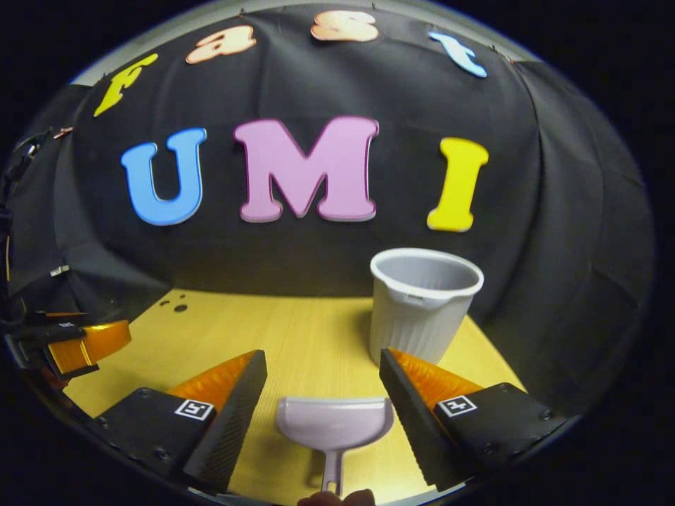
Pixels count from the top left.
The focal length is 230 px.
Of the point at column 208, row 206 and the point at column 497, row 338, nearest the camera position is the point at column 208, row 206.
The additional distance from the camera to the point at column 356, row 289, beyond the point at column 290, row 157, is 23 cm.
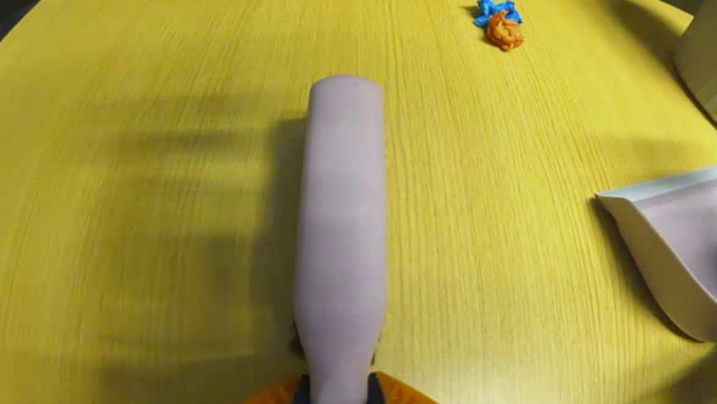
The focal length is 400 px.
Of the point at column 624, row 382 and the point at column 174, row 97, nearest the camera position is the point at column 624, row 382.
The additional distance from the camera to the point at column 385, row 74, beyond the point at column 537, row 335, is 8 cm.
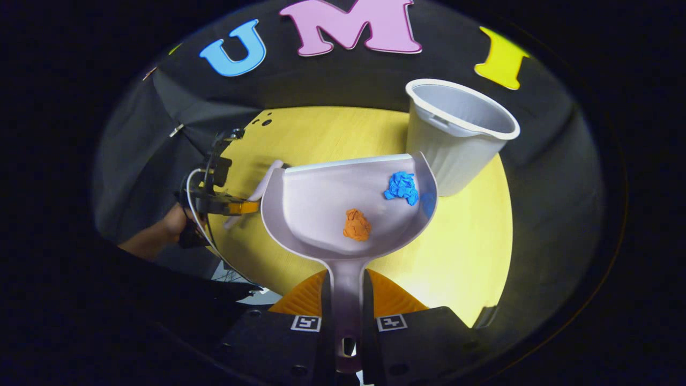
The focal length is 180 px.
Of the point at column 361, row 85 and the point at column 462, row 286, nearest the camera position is the point at column 462, row 286.
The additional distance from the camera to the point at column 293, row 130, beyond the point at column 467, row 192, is 20 cm.
